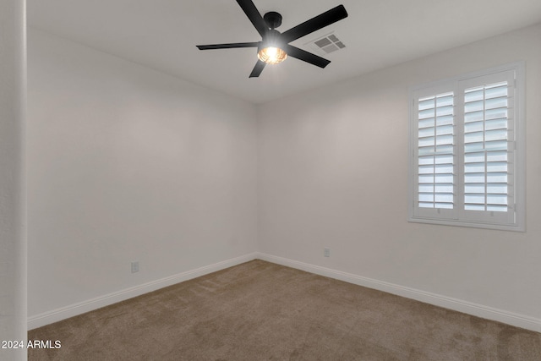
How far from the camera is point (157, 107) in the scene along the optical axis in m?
3.39

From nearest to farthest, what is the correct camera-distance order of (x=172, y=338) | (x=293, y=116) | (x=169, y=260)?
(x=172, y=338)
(x=169, y=260)
(x=293, y=116)

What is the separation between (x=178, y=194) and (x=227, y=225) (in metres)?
0.98

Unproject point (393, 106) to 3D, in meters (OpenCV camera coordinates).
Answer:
(1.48, -0.90, 3.26)

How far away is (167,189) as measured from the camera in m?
3.48

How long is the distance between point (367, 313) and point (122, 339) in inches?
89.2

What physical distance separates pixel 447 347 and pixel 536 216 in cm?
142

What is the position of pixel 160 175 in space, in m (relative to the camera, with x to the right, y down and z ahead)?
(-1.39, -0.06, 3.41)

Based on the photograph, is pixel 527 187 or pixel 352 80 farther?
pixel 352 80

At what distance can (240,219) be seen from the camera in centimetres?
444

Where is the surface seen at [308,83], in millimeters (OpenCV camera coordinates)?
(528, -1366, 3805)

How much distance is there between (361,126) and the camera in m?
3.53

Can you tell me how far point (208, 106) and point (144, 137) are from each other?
1089 mm

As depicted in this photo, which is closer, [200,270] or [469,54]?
[469,54]

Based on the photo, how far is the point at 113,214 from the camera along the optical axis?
2.99 meters

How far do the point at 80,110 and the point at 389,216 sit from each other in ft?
11.8

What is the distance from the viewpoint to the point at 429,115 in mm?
2984

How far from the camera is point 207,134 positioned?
3.96 meters

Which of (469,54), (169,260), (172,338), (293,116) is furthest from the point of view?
(293,116)

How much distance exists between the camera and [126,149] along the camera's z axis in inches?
122

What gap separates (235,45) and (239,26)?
1.43 feet

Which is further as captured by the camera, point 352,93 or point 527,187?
point 352,93

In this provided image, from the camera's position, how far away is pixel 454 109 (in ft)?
9.27
